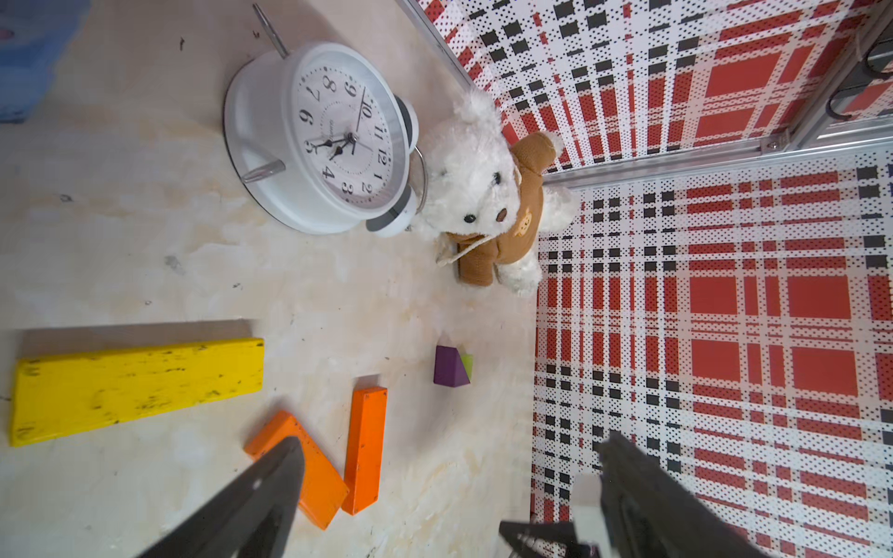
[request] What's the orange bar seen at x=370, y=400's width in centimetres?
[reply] Probably around 3.1 cm.
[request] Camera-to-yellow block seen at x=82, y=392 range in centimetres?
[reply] Somewhere near 12.9 cm.
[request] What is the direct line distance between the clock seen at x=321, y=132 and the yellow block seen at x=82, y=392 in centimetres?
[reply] The distance is about 16.0 cm.
